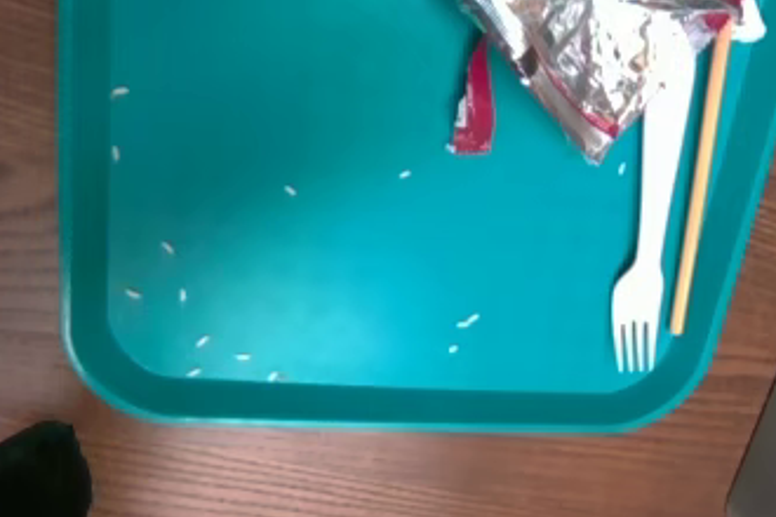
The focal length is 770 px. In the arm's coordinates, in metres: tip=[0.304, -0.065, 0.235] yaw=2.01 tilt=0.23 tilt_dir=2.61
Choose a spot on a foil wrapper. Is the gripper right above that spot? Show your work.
Foil wrapper: at (593, 29)
Going straight down, the gripper lands at: (340, 93)
Gap right in the picture ~ 0.095 m
Gap up in the picture ~ 0.030 m
Picture right, in the arm's axes = (cos(yaw), sin(yaw)) = (cos(2.01), sin(2.01)) = (-0.425, 0.905)
Picture up, in the arm's axes = (-sin(yaw), cos(yaw)) = (-0.905, -0.425)
Move = gap right * picture right + gap up * picture up = 0.095 * (-0.425, 0.905) + 0.030 * (-0.905, -0.425) = (-0.068, 0.073) m
Target = tip + move = (0.304, -0.065) + (-0.068, 0.073) = (0.236, 0.008) m
Distance to move = sqrt((-0.068)**2 + 0.073**2) = 0.100 m
Lined up (within 0.02 m)? 0.100 >= 0.02, so no
